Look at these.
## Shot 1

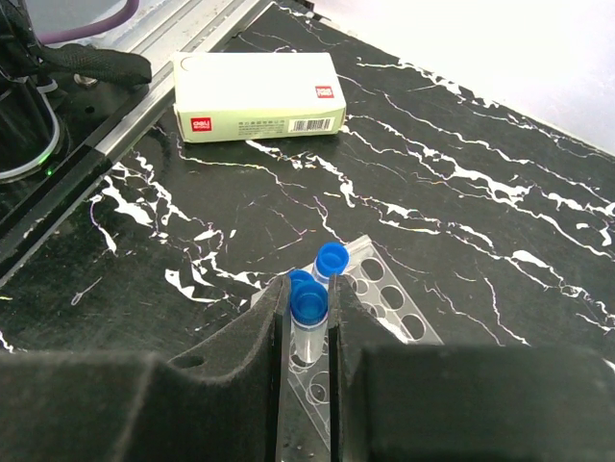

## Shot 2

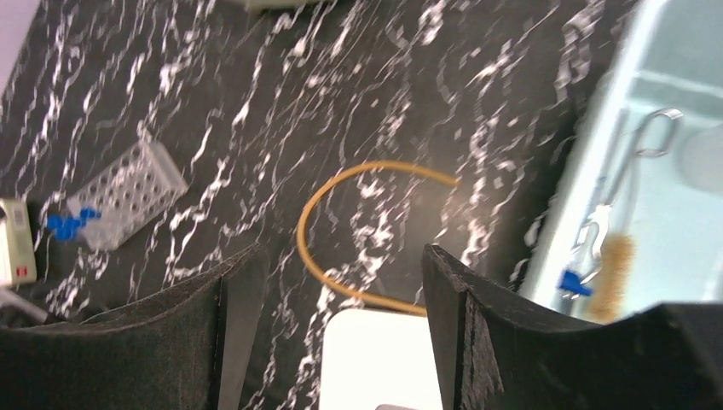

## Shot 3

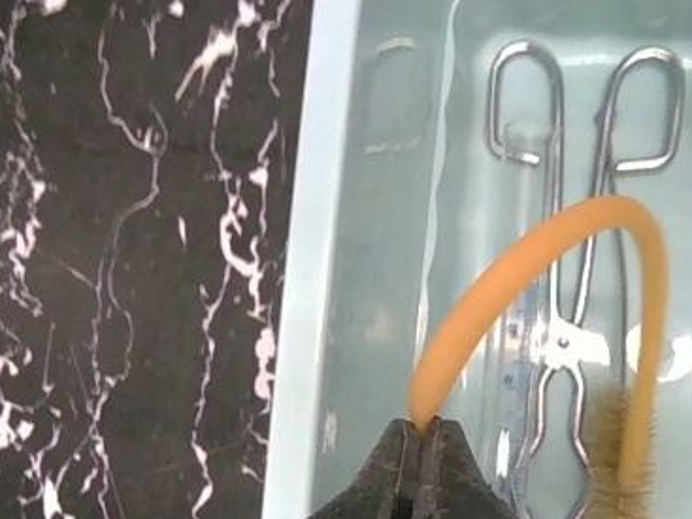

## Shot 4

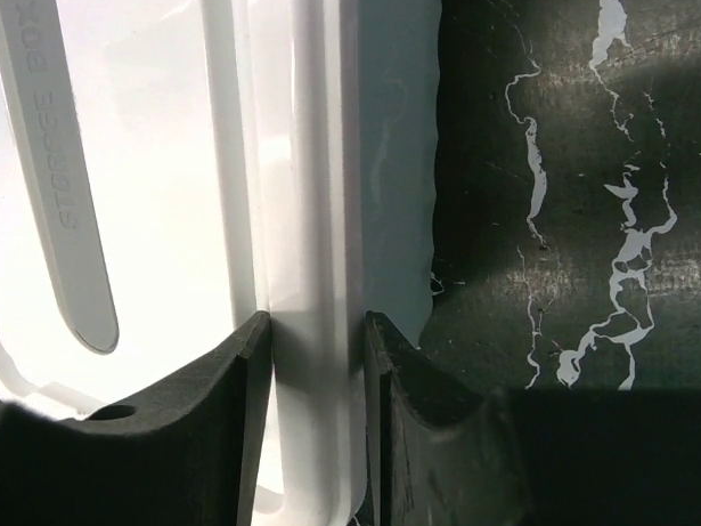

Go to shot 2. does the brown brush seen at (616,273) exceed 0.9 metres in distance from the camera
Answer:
nope
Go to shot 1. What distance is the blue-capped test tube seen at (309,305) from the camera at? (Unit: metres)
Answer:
0.134 metres from the camera.
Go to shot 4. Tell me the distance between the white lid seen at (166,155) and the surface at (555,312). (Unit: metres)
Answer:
The distance is about 0.202 metres.
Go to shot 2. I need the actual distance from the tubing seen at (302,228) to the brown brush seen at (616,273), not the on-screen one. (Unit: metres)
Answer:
About 0.334 metres, straight-line.
